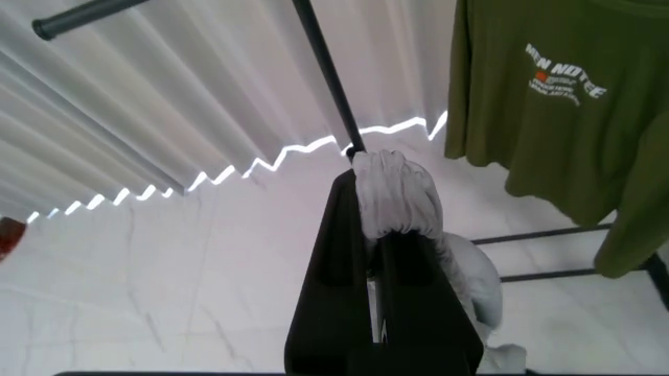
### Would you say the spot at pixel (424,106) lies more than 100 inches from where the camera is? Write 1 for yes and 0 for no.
0

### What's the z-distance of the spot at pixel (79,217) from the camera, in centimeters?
~208.6 centimeters

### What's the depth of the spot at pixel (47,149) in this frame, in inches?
~62.9 inches

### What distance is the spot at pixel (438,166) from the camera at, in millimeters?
~1437 millimeters

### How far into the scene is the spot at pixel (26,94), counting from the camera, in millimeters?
~1292 millimeters

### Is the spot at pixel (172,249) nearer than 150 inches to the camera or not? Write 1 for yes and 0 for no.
1

